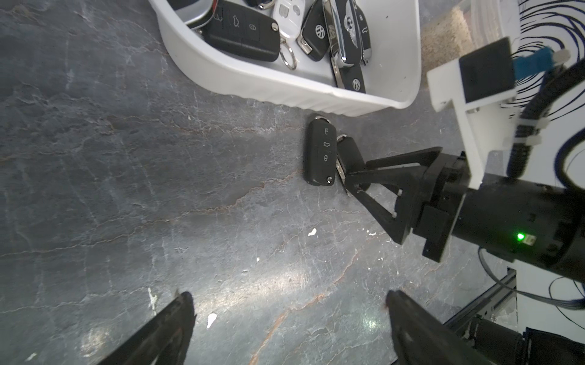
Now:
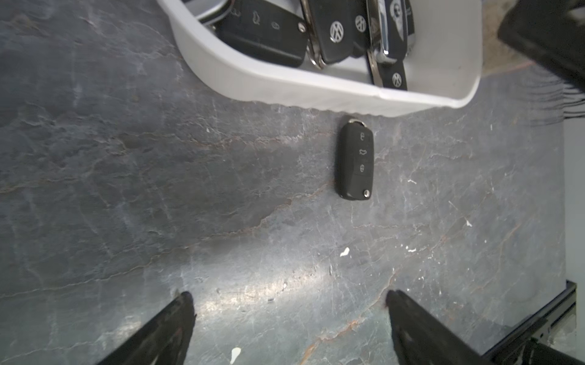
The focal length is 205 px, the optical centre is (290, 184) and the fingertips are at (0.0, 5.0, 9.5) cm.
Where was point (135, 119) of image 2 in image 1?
[122, 104]
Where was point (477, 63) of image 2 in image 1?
[417, 73]
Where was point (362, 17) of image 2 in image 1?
[321, 26]
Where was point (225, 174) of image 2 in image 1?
[204, 157]
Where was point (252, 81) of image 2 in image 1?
[229, 76]
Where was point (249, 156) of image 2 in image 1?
[227, 143]
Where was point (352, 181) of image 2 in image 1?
[317, 169]
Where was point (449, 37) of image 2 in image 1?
[396, 52]
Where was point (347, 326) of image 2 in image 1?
[314, 298]
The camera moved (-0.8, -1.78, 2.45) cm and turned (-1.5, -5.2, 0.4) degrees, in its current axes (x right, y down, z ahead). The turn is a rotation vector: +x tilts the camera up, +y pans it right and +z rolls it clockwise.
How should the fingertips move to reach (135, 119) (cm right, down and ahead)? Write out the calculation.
Same point in image 1: (122, 104)
Lens distortion: small, but non-square pixels can throw off triangulation
Depth ≈ 12.5 cm
Right of the camera ≈ -9.5 cm
Down from the camera ≈ -3.7 cm
Offset = (right, down, depth) - fingertips = (-9.5, -3.7, 12.5) - (0.0, 5.0, 9.5) = (-9.5, -8.7, 3.0) cm
Between the fingers? no
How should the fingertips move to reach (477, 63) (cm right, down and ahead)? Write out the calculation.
Same point in image 1: (417, 73)
Lens distortion: small
Corrected for the turn = (417, 73) rotated by (1.5, 5.2, -0.4) degrees = (446, 57)
Shift in x = 446 - 477 = -31 px
Pixels from centre = 446 - 290 = 156 px
Depth = (focal length × move right - pixels from centre × move ahead) / shift = (205 × (-0.8) - 156 × 2.45) / (-31) = (-164 - 382.2) / (-31) = -546.2 / (-31) = 17.6 cm
Right of the camera ≈ 16.2 cm
Down from the camera ≈ -9.8 cm
Offset = (right, down, depth) - fingertips = (16.2, -9.8, 17.6) - (0.0, 5.0, 9.5) = (16.2, -14.8, 8.1) cm
Between the fingers? no
